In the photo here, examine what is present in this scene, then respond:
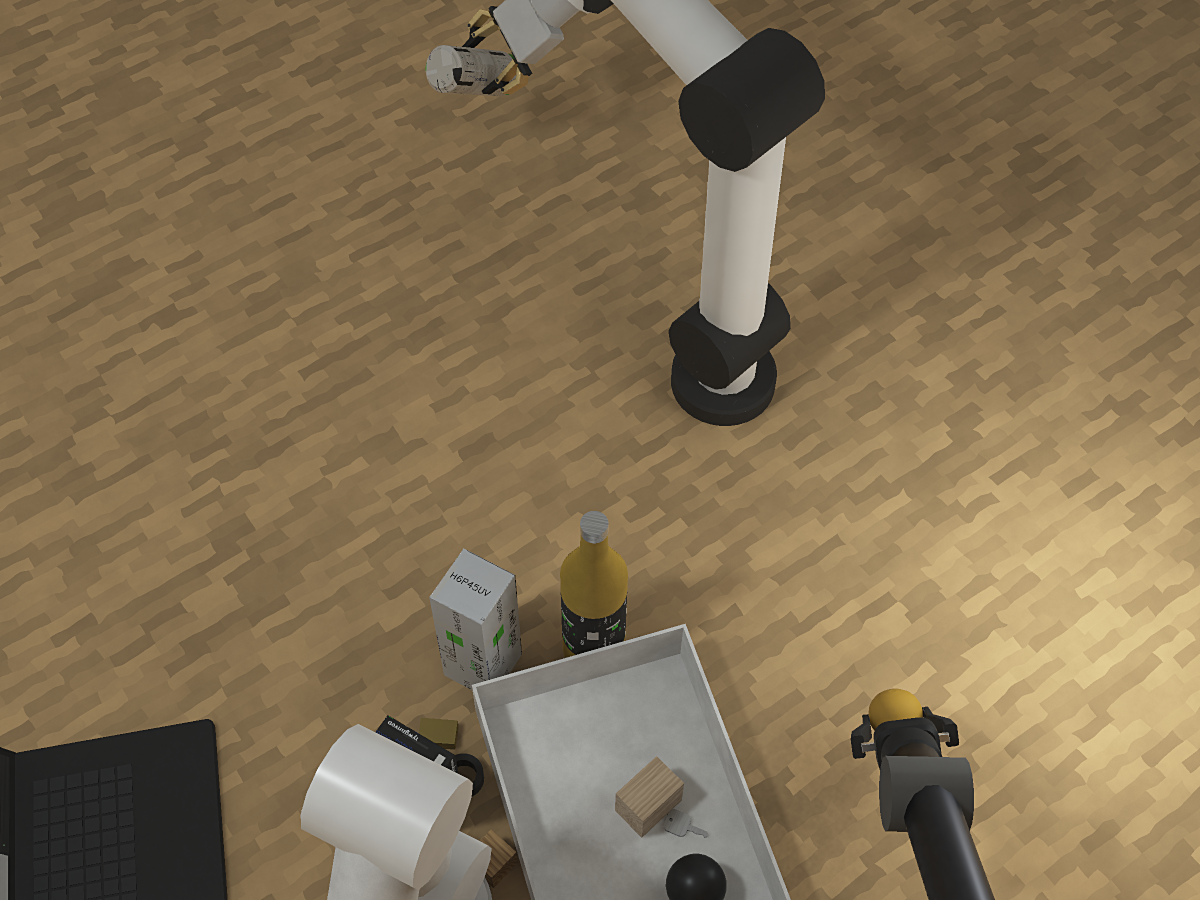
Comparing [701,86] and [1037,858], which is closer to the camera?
[701,86]

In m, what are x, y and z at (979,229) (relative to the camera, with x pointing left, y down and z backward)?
(-0.548, -0.318, -2.274)

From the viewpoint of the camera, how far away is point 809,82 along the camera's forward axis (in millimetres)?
1659

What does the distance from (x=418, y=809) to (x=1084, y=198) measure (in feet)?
4.772

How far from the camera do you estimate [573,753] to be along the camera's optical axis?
1.842 m

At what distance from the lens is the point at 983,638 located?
1.927 metres

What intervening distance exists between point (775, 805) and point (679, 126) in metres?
1.064

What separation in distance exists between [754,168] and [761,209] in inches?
2.81

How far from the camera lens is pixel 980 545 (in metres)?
1.997

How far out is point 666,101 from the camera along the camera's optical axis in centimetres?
240.6

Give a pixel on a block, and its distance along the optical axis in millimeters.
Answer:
(440, 731), 1841 millimeters

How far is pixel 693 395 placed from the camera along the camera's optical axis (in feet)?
6.806

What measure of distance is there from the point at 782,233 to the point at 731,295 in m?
0.402

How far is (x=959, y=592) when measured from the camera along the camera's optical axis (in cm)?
196.1

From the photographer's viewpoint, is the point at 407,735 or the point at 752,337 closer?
the point at 407,735

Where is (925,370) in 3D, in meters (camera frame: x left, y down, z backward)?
(-0.442, -0.108, -2.141)

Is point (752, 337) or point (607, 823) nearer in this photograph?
point (607, 823)

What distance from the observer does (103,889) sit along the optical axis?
5.725ft
